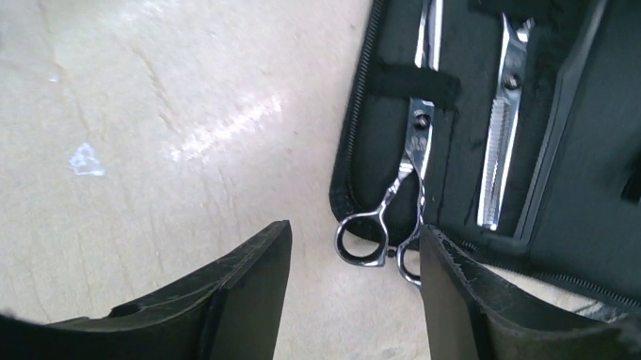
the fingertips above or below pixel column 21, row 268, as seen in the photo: Above.
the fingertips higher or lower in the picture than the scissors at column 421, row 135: Lower.
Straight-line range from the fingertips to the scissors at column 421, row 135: 6.6cm.
